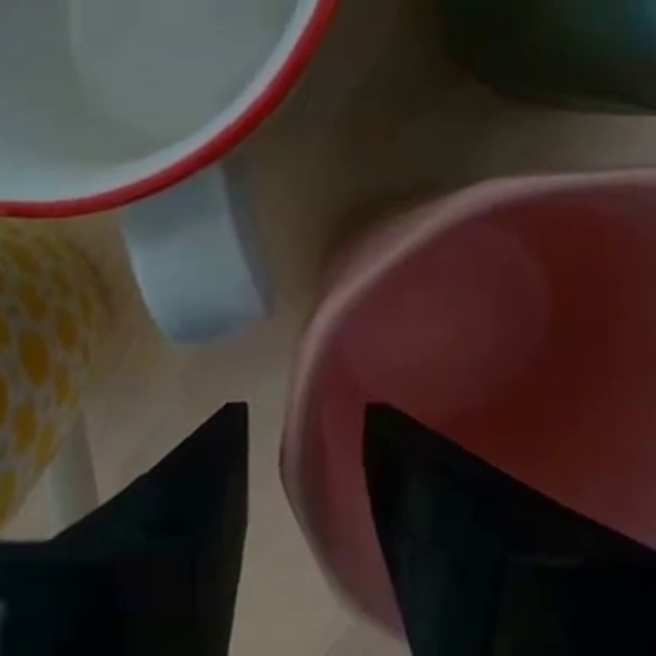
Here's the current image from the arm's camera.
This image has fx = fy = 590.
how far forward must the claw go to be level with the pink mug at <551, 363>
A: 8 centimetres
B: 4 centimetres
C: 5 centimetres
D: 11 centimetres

C: 5 centimetres

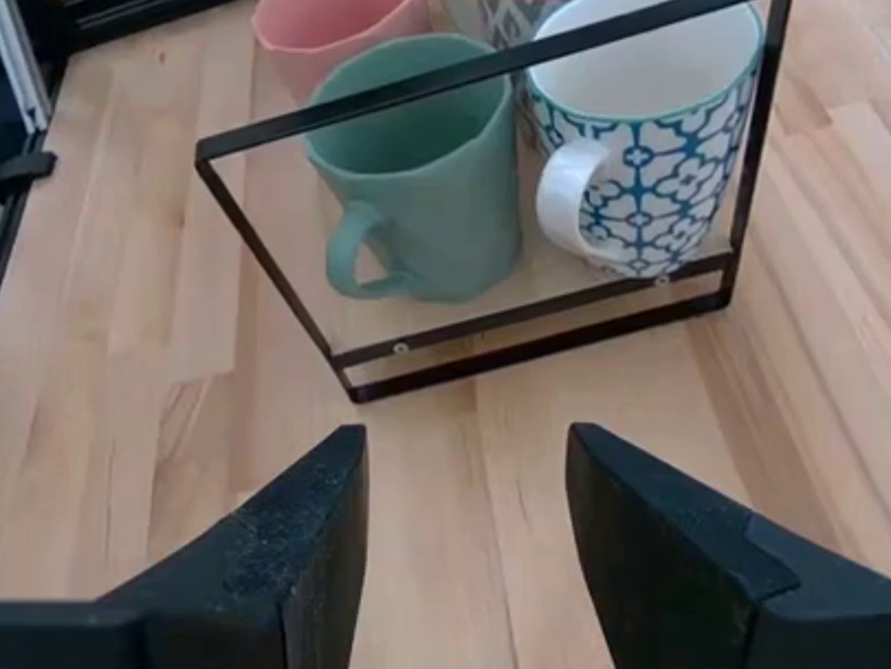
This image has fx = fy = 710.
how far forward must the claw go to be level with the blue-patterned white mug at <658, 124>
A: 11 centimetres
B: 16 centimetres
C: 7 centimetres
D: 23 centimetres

B: 16 centimetres

